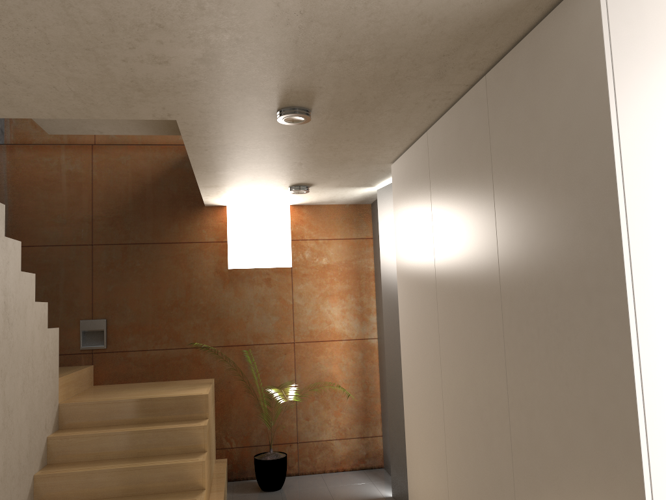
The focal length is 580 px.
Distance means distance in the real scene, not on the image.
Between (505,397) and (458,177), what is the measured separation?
42.3 inches

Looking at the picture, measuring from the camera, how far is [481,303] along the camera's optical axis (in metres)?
2.61

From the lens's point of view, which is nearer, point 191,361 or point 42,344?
point 42,344

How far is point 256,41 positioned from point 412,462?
110 inches

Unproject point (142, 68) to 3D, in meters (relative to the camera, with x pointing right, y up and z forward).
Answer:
(-0.77, 0.74, 2.33)

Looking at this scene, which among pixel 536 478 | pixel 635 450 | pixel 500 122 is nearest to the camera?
pixel 635 450

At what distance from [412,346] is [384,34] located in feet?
7.00

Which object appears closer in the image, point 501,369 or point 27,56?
point 27,56

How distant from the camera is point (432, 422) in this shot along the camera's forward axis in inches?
131

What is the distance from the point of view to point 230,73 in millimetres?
2419

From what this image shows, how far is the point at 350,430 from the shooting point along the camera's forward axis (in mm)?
5431

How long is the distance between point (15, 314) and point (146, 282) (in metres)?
1.90

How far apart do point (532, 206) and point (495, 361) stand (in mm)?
732

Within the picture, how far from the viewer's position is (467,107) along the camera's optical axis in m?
2.71

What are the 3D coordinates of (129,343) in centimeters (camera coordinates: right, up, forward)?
(-183, -84, 520)

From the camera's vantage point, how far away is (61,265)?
518cm

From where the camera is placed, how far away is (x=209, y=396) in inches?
177

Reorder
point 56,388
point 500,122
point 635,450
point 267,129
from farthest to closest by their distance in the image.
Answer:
point 56,388 > point 267,129 > point 500,122 > point 635,450

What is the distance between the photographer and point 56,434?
12.9ft

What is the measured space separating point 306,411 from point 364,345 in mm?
823

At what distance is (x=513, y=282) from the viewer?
2.30m

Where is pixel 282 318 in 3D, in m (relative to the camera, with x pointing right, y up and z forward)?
(-0.48, -0.65, 5.44)

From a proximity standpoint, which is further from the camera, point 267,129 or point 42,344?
point 42,344
